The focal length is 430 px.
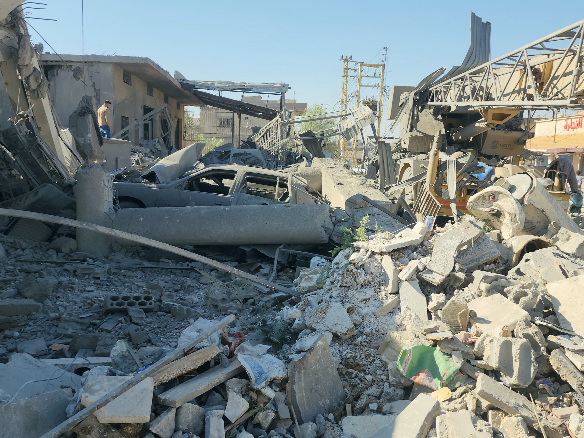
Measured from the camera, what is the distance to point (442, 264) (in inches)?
176

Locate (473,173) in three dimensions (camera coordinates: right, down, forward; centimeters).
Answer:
(414, -104, 983)

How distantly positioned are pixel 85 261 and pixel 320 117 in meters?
12.2

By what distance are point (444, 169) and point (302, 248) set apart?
339 centimetres

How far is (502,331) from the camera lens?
3.48 m

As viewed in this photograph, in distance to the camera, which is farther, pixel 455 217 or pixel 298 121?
pixel 298 121

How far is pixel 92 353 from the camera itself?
12.8 ft

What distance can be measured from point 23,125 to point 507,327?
835cm

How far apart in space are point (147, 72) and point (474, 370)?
16.5 m

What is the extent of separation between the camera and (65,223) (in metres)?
4.19

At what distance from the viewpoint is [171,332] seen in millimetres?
4328

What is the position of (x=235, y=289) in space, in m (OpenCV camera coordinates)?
(-0.71, 0.88, 5.47)

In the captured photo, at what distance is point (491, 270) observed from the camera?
4.98 meters

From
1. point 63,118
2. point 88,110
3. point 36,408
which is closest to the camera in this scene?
point 36,408

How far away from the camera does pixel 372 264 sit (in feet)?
15.0

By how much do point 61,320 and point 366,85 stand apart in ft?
127

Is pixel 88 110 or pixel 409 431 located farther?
pixel 88 110

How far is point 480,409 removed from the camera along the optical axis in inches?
122

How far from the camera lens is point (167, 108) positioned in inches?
821

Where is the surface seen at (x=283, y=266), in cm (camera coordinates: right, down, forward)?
(-13, 71, 652)

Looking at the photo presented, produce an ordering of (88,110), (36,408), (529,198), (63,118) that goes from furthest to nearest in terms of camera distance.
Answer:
(63,118) → (88,110) → (529,198) → (36,408)

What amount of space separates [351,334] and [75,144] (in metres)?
7.13
